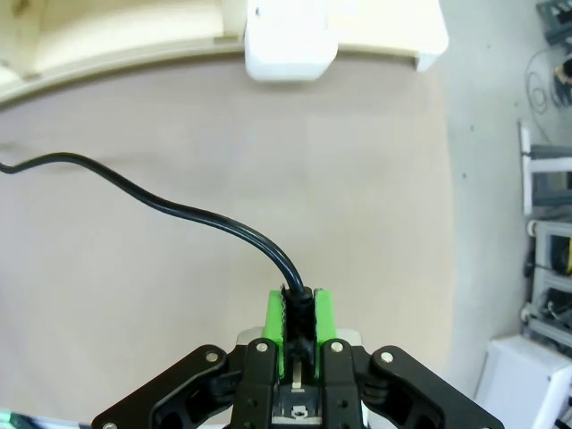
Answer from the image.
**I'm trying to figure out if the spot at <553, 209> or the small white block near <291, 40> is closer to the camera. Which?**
The small white block near <291, 40>

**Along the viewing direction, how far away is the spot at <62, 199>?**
Approximately 28.5 centimeters

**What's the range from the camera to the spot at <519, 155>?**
Approximately 141.0 centimeters

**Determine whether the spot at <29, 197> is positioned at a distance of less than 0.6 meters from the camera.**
Yes

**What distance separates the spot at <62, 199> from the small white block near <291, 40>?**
Approximately 27.6 centimeters

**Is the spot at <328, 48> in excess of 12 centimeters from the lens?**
Yes

